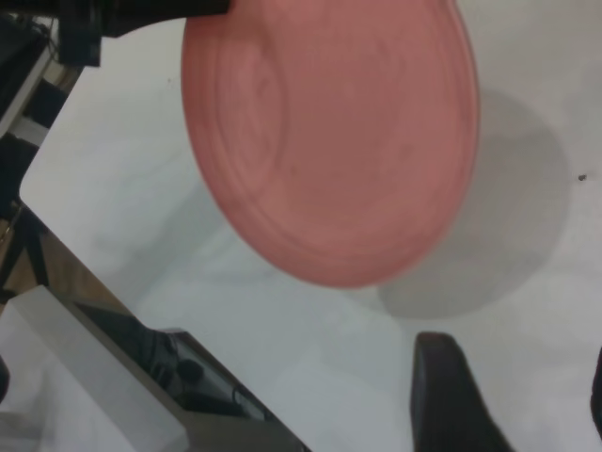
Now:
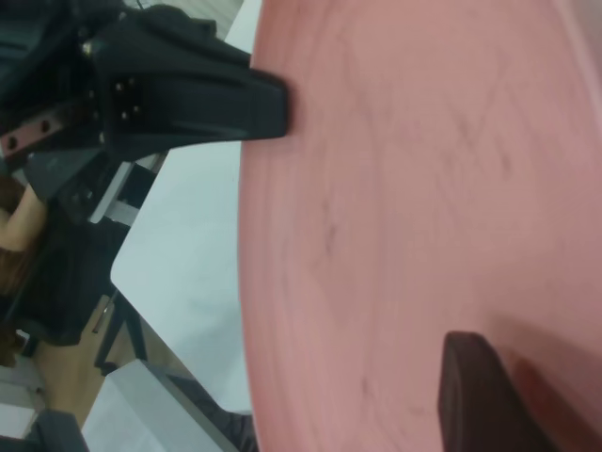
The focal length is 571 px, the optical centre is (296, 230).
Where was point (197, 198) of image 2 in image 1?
[119, 115]
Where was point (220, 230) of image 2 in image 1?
[145, 150]
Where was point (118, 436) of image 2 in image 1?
[20, 361]
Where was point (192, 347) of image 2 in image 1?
[112, 267]
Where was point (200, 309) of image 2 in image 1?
[122, 229]
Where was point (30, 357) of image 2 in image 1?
out of view
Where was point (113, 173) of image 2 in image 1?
[19, 85]
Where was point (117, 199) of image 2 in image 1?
[22, 114]
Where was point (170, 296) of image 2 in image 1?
[88, 215]
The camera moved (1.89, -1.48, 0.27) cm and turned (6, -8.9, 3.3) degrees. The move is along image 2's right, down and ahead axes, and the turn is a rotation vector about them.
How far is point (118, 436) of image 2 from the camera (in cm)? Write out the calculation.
Same point in image 1: (20, 361)
Lens distortion: small
Without the rotation = (20, 361) rotated by (-6, 8.9, -3.3) degrees = (125, 429)
Disparity in x = 125 - 118 = 7 px, too small to triangulate
Depth by eye ≈ 135.9 cm
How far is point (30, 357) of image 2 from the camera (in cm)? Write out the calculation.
Same point in image 1: out of view, so can't triangulate
Depth by eye ≈ 303.6 cm
